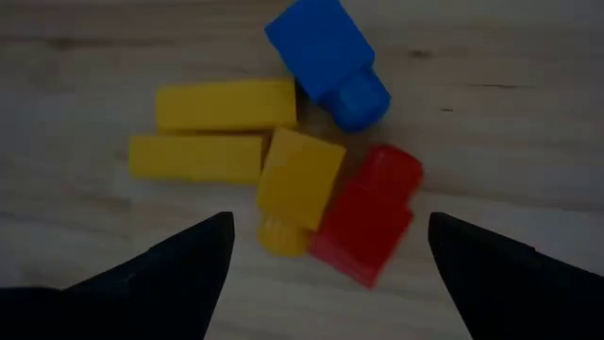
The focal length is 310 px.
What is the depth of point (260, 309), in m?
0.17
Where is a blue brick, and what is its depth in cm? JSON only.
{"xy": [325, 61], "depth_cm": 12.6}
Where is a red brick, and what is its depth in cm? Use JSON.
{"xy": [367, 212], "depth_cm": 12.8}
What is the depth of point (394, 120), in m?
0.15
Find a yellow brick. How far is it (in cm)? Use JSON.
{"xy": [297, 184], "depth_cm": 13.3}
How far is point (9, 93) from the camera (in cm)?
19.5
